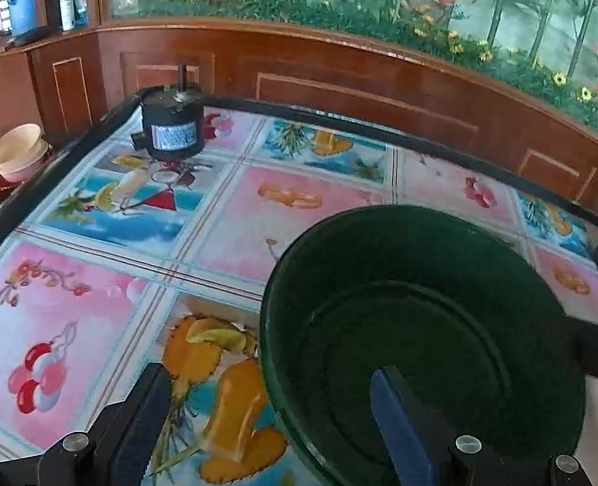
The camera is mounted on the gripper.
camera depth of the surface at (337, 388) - 181 millimetres
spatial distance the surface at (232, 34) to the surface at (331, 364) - 980 millimetres
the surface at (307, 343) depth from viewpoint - 189 millimetres
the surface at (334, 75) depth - 946 millimetres
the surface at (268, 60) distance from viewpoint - 942 millimetres
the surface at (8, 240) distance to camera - 224 millimetres
